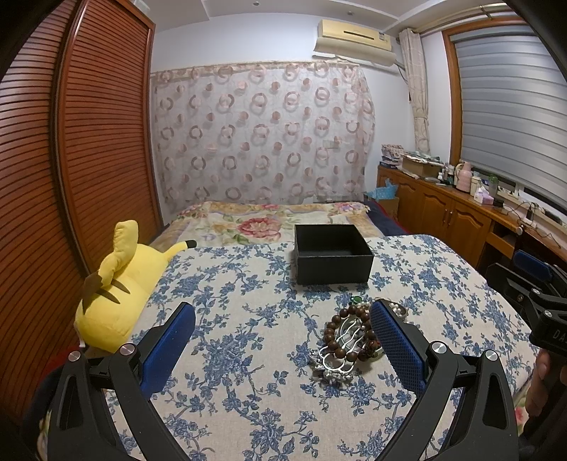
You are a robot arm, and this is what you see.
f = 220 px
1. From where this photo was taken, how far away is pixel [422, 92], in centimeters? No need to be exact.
150cm
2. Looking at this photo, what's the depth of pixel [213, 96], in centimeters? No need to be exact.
170cm
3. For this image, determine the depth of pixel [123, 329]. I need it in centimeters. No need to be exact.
39cm
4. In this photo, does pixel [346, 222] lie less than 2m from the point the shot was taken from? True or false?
true
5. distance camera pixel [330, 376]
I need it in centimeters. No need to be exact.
21cm
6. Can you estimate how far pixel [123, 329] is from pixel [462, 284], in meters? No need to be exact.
0.76m
